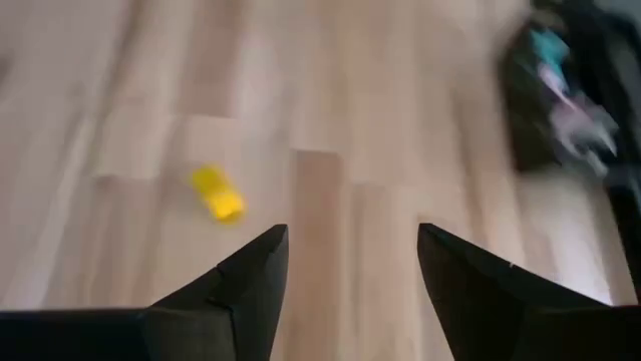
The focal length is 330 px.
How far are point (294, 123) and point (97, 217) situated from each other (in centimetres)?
13.8

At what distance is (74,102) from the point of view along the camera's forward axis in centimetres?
21.6

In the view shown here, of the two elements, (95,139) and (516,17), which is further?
(516,17)

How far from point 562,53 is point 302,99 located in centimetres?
24.3

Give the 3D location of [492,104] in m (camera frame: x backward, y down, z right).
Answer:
(-0.281, -0.066, 0.151)

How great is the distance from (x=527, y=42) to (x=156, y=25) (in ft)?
0.95

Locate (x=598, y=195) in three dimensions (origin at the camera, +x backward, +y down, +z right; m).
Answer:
(-0.270, 0.012, 0.239)

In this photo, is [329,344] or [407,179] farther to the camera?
[407,179]

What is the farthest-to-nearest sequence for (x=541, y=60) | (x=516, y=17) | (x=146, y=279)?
(x=516, y=17) → (x=541, y=60) → (x=146, y=279)

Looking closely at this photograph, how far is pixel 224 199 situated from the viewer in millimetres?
190

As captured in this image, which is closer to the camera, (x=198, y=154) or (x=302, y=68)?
(x=198, y=154)

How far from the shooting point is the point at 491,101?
0.28m

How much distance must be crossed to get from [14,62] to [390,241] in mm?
276

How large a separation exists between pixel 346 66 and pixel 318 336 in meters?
0.20

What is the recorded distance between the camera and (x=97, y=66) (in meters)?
0.23

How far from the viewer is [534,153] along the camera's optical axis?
241 mm

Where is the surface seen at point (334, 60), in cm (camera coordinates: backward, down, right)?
(-26.5, -9.7, 1.2)

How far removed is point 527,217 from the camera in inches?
9.89

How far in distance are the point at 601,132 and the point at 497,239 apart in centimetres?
12.9

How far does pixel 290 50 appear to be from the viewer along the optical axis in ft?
0.85

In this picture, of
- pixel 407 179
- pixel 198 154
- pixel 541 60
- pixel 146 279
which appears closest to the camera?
pixel 146 279

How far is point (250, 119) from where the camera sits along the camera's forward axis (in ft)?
0.77

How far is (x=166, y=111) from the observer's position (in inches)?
8.86
